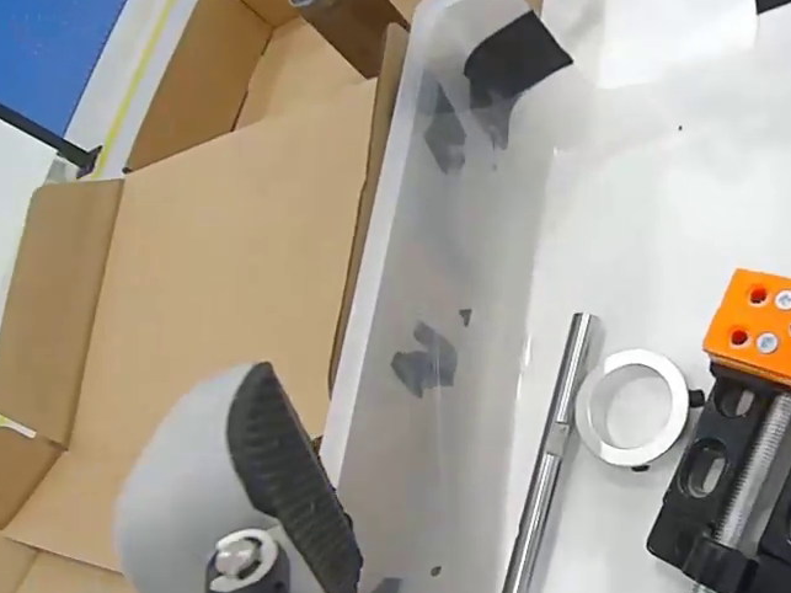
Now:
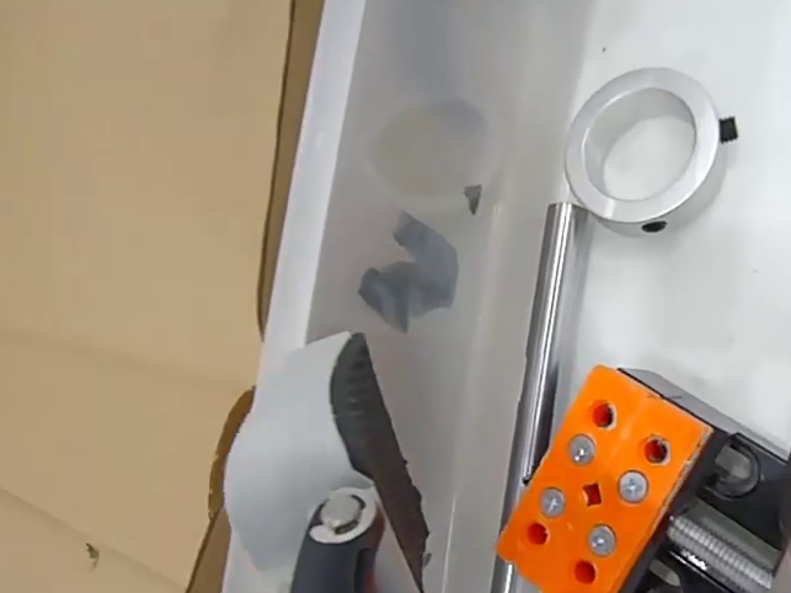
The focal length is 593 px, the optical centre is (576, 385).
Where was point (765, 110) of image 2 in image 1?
[656, 248]
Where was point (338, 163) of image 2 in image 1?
[380, 289]
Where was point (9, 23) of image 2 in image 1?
[139, 236]
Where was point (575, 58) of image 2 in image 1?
[534, 231]
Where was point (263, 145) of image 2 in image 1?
[327, 299]
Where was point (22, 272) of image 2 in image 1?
[134, 409]
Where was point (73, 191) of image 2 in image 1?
[183, 345]
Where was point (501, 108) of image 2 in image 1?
[483, 262]
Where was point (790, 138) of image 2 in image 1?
[672, 263]
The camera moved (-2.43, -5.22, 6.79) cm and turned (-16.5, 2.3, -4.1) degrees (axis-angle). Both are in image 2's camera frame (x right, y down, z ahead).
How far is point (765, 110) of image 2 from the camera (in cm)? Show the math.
Match in image 1: (656, 248)
Lens distortion: small
With the camera's turn undone = (656, 248) rotated by (16.5, -2.3, 4.1) degrees = (657, 57)
Shift in x = 657 − 765 = -108 px
Pixels from centre = 657 − 576 = 81 px
Depth = (focal length × move right − pixels from centre × move ahead) ÷ shift = (593 × (-2.43) − 81 × 6.79) ÷ (-108) = (-1440.99 − 549.99) ÷ (-108) = -1990.98 ÷ (-108) = 18.4 cm
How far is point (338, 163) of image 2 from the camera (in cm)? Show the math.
Match in image 1: (380, 289)
Lens distortion: small
With the camera's turn undone = (380, 289) rotated by (16.5, -2.3, 4.1) degrees = (347, 80)
Shift in y = 80 − 163 = -83 px
Pixels from centre = 80 − 385 = -305 px
Depth = (focal length × move down − pixels from centre × move ahead) ÷ shift = (593 × (-5.22) − (-305) × 6.79) ÷ (-83) = (-3095.46 − (-2070.95)) ÷ (-83) = -1024.51 ÷ (-83) = 12.3 cm
